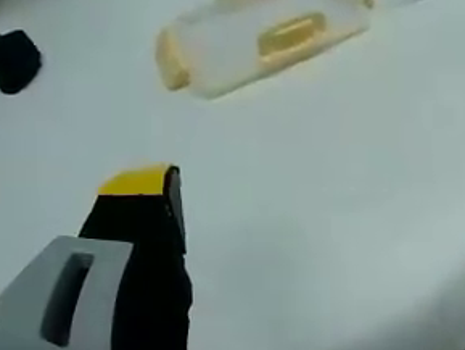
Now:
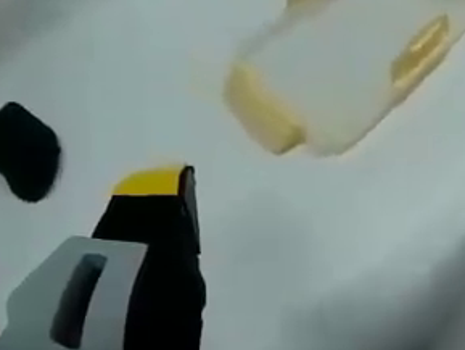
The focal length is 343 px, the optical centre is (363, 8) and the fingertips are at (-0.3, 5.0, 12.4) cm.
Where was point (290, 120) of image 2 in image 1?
[182, 66]
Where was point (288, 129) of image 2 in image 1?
[178, 74]
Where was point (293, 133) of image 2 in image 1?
[181, 77]
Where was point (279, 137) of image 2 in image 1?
[172, 78]
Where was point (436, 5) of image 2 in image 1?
[327, 9]
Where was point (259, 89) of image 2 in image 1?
[174, 46]
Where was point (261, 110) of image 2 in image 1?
[170, 60]
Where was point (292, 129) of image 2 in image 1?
[180, 74]
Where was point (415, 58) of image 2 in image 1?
[284, 42]
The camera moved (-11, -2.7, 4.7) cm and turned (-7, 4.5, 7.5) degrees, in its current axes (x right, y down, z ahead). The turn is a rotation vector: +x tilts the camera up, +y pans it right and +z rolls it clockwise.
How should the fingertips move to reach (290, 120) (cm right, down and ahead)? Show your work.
Same point in image 1: (182, 66)
Lens distortion: too large to triangulate
Depth ~ 18.1 cm
Right of the camera ~ -4.1 cm
Down from the camera ~ 6.2 cm
From the fingertips = (right, down, depth) - fingertips = (-4.1, 6.2, 18.1) - (-0.3, 5.0, 12.4) = (-3.8, 1.2, 5.7) cm
Between the fingers? no
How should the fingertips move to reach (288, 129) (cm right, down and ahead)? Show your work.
Same point in image 1: (178, 74)
Lens distortion: too large to triangulate
Depth ~ 17.7 cm
Right of the camera ~ -4.1 cm
Down from the camera ~ 6.6 cm
From the fingertips = (right, down, depth) - fingertips = (-4.1, 6.6, 17.7) - (-0.3, 5.0, 12.4) = (-3.8, 1.6, 5.3) cm
Between the fingers? no
